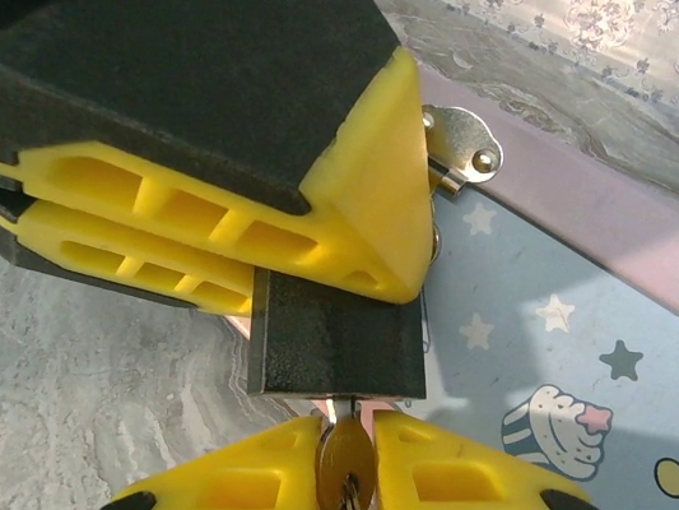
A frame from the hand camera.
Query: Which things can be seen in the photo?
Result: Yellow and black grippers, a key, a dark padlock, a metal latch, a blue and pink decorated surface
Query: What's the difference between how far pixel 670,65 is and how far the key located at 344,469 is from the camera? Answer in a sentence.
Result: Compared with the key located at 344,469, pixel 670,65 is farther from the lens by 37.8cm.
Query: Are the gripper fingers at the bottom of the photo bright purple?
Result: No, they are yellow.
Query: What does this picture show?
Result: Yellow gripper fingers hold a key at a dark padlock, which is gripped by another yellow and black gripper, beside a pale blue and pink surface with cartoon decorations.
